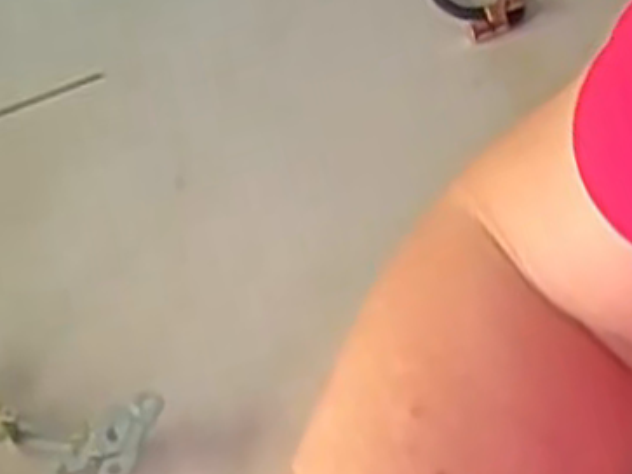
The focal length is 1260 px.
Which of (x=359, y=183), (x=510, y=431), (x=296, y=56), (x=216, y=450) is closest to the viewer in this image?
(x=510, y=431)

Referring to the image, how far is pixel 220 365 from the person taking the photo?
18.83 inches

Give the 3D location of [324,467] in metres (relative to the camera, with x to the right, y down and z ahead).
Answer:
(0.003, 0.066, 0.369)

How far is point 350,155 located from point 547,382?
17.8 centimetres

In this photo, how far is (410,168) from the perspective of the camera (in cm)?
52.5

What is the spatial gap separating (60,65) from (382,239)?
0.623 feet

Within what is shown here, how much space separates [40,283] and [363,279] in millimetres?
126

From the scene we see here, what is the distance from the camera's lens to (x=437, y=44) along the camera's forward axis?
0.569 meters

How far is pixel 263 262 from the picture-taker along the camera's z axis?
507 mm

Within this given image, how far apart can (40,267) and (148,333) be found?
5.7cm

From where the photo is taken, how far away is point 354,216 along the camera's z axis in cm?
51.5

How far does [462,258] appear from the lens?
15.61 inches

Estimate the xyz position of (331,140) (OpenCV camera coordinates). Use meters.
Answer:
(0.007, -0.041, 0.533)

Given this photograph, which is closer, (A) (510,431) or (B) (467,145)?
(A) (510,431)

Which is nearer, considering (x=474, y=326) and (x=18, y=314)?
(x=474, y=326)

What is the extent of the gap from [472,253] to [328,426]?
70 mm

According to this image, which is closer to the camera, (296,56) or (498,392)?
(498,392)

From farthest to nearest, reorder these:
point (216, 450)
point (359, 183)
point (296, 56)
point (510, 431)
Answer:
point (296, 56)
point (359, 183)
point (216, 450)
point (510, 431)

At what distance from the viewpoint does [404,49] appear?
1.867ft

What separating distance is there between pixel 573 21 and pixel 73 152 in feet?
0.761

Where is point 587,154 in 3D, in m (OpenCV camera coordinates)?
(0.079, -0.024, 0.360)

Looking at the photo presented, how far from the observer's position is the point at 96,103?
58.3 cm

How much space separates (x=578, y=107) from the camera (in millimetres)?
374
